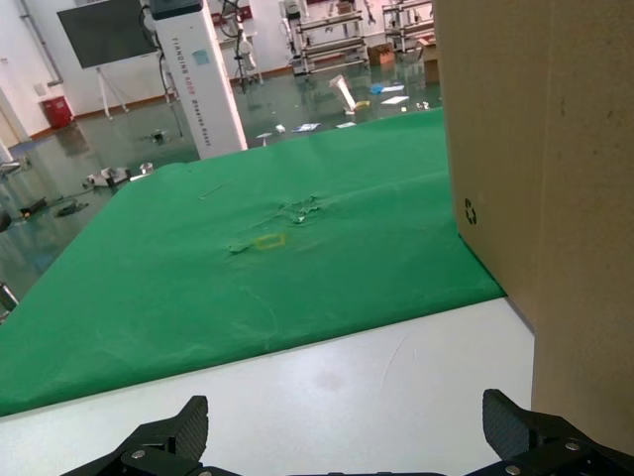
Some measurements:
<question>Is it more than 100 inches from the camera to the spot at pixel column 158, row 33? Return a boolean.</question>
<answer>False</answer>
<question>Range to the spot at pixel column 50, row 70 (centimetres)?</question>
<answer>Somewhere near 571 centimetres.</answer>
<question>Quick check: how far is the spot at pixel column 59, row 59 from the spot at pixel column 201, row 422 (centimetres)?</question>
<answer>Approximately 715 centimetres.</answer>
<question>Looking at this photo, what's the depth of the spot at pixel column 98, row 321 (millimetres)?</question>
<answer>It's about 384 millimetres away.</answer>
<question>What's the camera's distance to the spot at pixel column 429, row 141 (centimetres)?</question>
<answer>The camera is 65 centimetres from the spot at pixel column 429, row 141.</answer>
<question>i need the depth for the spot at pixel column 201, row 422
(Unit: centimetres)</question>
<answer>Looks like 14 centimetres.</answer>
